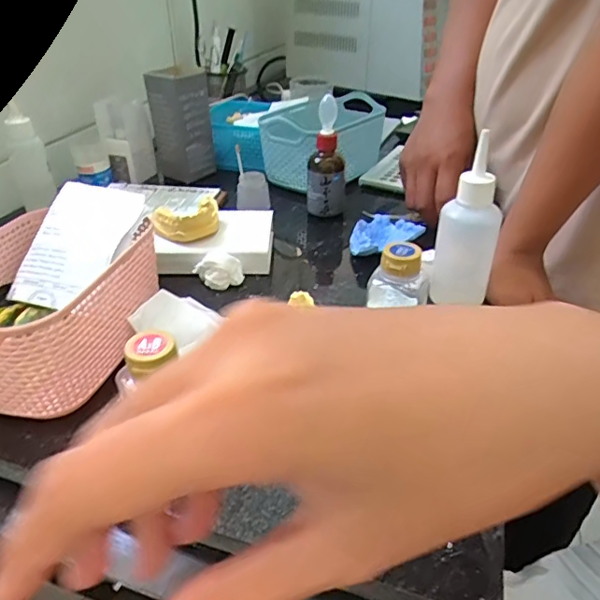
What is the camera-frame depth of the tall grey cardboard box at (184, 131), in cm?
70.4
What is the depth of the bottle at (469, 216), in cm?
41.1
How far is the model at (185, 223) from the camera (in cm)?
51.8
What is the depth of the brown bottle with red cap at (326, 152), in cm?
58.2
